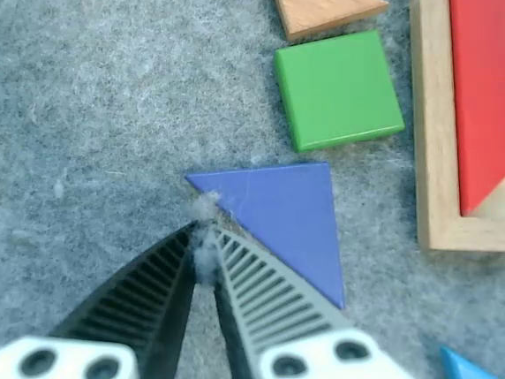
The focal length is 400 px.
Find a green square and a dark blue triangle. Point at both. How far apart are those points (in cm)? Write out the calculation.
Green square: pixel (337, 89), depth ≈ 13.0 cm
Dark blue triangle: pixel (283, 216), depth ≈ 12.6 cm
Difference across the image ≈ 4.4 cm
Depth difference = 13.0 − 12.6 = 0.4 cm
Straight-line distance = √(difference across the image² + depth difference²) = √(4.4² + 0.4²) = 4.4 cm
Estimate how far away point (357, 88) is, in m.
0.13
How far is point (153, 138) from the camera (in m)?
0.14
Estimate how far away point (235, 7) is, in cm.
14.6
